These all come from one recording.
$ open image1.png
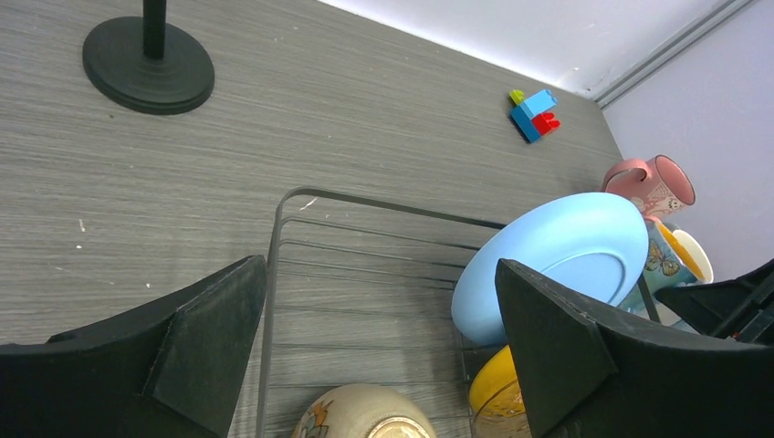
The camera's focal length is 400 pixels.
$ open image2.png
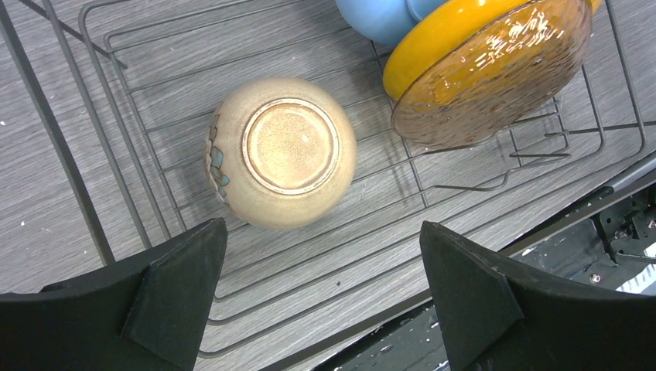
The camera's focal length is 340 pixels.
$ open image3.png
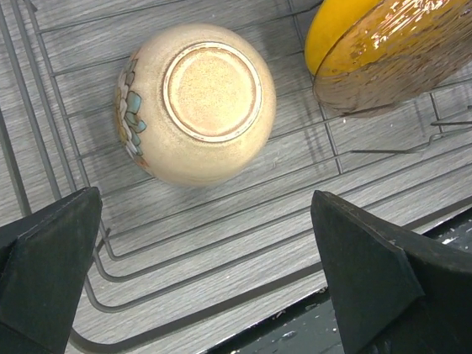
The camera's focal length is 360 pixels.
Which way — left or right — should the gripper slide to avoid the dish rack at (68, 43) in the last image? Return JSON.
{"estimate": "right"}
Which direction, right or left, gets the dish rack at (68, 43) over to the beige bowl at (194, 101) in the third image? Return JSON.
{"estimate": "right"}
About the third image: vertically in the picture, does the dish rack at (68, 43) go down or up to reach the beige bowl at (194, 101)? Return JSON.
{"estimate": "down"}
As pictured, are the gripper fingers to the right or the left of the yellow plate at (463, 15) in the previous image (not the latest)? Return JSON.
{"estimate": "left"}
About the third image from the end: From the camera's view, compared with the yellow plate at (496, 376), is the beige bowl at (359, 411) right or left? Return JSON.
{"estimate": "left"}
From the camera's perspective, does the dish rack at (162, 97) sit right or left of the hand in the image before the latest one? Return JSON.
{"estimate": "left"}
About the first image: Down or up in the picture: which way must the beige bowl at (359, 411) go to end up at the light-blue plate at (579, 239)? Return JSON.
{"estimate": "up"}
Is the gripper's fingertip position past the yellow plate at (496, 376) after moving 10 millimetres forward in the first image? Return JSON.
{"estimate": false}
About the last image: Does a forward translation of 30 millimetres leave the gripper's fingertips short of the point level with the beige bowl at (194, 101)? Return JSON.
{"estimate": true}
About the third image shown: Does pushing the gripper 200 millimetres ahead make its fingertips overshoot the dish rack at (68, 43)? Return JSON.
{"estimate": true}
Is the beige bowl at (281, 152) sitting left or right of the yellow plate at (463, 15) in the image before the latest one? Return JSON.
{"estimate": "left"}
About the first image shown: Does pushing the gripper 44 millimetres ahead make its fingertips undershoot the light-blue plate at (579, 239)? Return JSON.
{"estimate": true}
